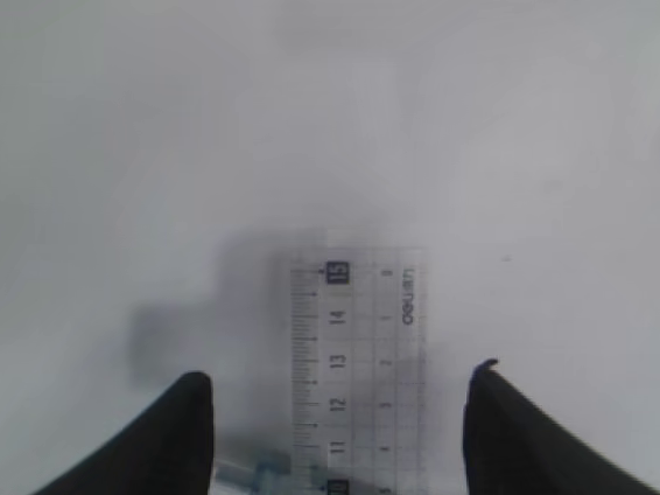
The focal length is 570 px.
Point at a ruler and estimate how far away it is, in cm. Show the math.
Pixel: (357, 298)
Edges: (293, 404), (424, 403)
Apparent size = √((424 - 293)² + (404 - 403)²) = 131 px
Real size ≈ 3.1 cm
Distance = focal length × real size / apparent size = 570 × 3.1 / 131 = 13.5 cm
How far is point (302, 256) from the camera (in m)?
0.13
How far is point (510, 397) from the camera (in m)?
0.10
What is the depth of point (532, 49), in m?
0.13
